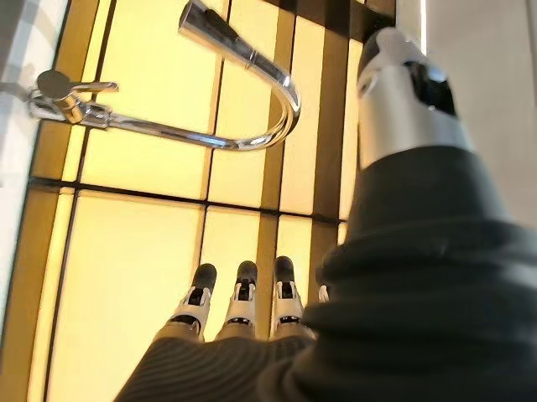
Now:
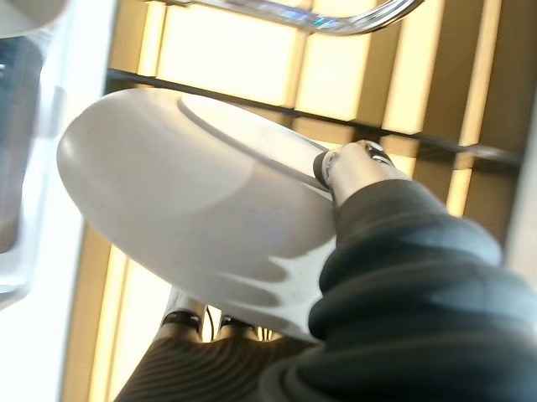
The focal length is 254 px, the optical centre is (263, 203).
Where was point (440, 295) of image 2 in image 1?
on the gripper
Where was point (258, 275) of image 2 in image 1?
out of view
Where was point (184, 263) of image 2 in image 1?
out of view
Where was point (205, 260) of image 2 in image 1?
out of view
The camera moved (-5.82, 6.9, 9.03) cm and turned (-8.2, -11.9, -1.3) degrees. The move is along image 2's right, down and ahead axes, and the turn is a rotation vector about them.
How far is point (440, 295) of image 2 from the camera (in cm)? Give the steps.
Match in image 1: it moves with the camera, so can't triangulate
Depth by eye ≈ 4.5 cm
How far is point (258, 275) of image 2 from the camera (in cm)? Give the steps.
Match in image 1: out of view, so can't triangulate
Depth by eye ≈ 8.5 cm
